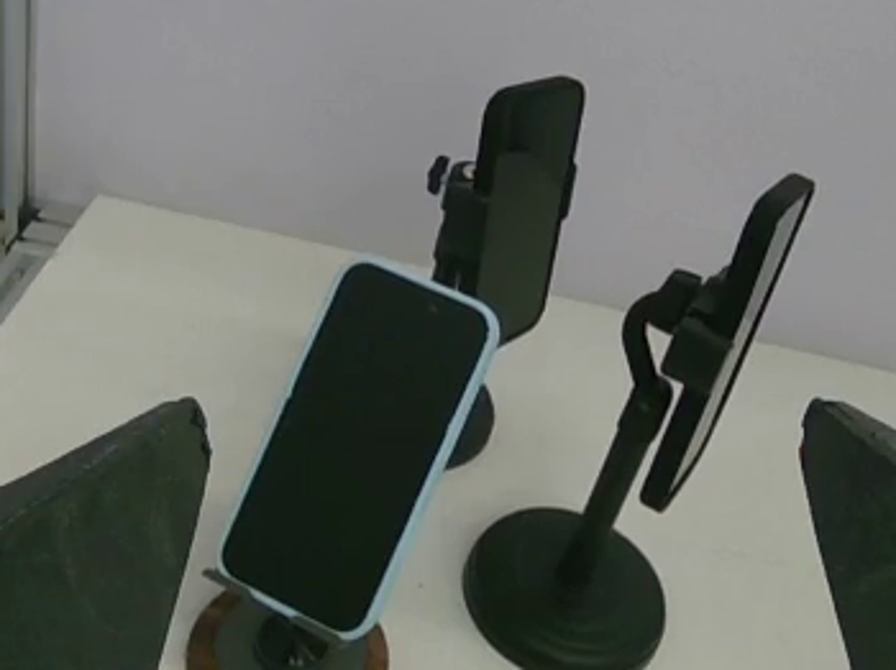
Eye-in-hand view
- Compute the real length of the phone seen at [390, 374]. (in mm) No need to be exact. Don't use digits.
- One hundred forty-eight millimetres
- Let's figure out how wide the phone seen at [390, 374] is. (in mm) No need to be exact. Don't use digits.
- Seventy-four millimetres
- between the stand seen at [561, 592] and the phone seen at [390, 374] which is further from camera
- The stand
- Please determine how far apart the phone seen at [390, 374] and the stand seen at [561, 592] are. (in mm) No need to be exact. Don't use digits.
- One hundred eighty millimetres
